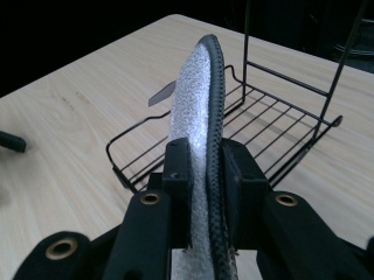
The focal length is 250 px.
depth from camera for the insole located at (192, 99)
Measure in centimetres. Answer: About 13.0 cm.
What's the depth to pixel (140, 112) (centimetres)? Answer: Depth: 37.1 cm.
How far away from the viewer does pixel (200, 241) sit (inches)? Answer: Its depth is about 3.3 in.
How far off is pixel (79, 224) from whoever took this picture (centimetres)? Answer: Somewhere near 26.2 cm.
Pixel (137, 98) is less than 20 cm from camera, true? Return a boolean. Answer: false
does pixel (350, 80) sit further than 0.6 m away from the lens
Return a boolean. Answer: false
